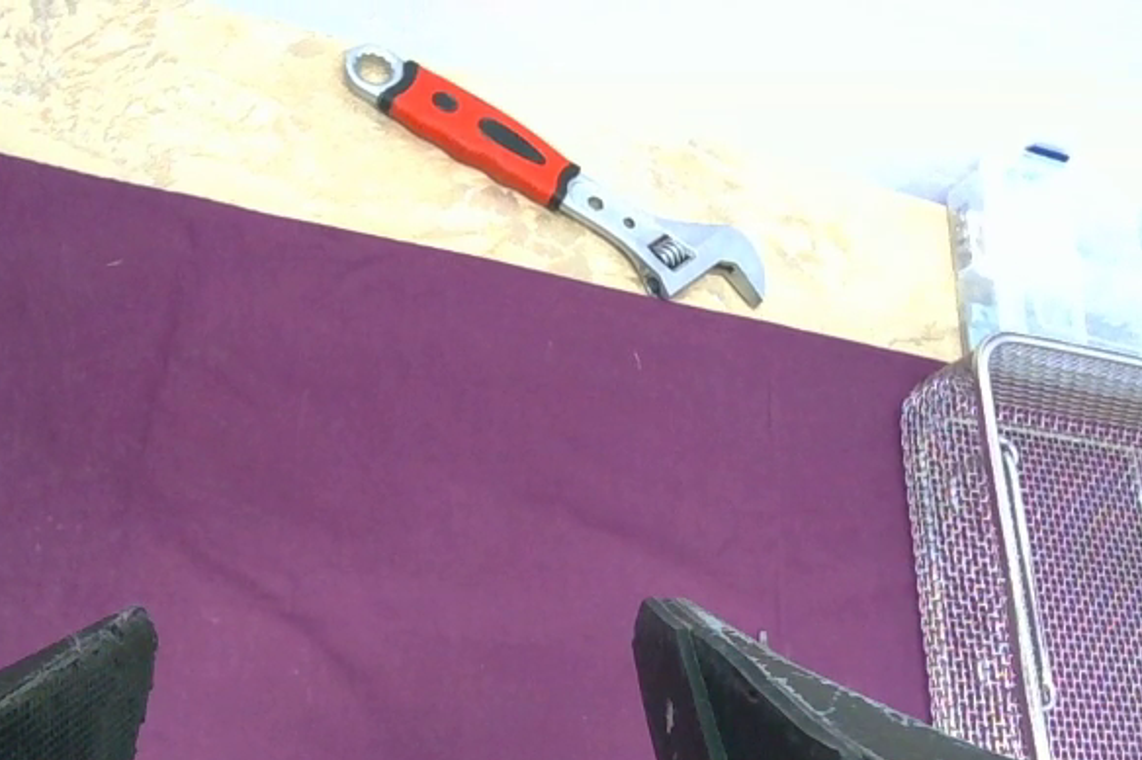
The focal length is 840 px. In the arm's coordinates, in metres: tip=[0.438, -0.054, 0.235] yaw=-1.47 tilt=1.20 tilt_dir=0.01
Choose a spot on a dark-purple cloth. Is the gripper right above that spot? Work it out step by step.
Dark-purple cloth: at (22, 395)
Going straight down, the gripper lands at: (309, 708)
Gap right in the picture ~ -0.128 m
Gap up in the picture ~ 0.125 m
Picture right, in the arm's axes = (cos(yaw), sin(yaw)) = (cos(-1.47), sin(-1.47)) = (0.101, -0.995)
Picture up, in the arm's axes = (-sin(yaw), cos(yaw)) = (0.995, 0.101)
Move = gap right * picture right + gap up * picture up = -0.128 * (0.101, -0.995) + 0.125 * (0.995, 0.101) = (0.111, 0.140) m
New position = tip + move = (0.438, -0.054) + (0.111, 0.140) = (0.549, 0.086) m
Distance to move = sqrt(0.111**2 + 0.140**2) = 0.179 m
Lined up (within 0.02 m)? 0.179 >= 0.02, so no
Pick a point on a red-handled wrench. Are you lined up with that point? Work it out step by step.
Red-handled wrench: at (673, 249)
Going straight down, the gripper lands at: (309, 708)
Gap right in the picture ~ 0.177 m
Gap up in the picture ~ 0.238 m
Picture right, in the arm's axes = (cos(yaw), sin(yaw)) = (cos(-1.47), sin(-1.47)) = (0.101, -0.995)
Picture up, in the arm's axes = (-sin(yaw), cos(yaw)) = (0.995, 0.101)
Move = gap right * picture right + gap up * picture up = 0.177 * (0.101, -0.995) + 0.238 * (0.995, 0.101) = (0.255, -0.152) m
New position = tip + move = (0.438, -0.054) + (0.255, -0.152) = (0.693, -0.206) m
Distance to move = sqrt(0.255**2 + (-0.152)**2) = 0.297 m
Lined up (within 0.02 m)? 0.297 >= 0.02, so no
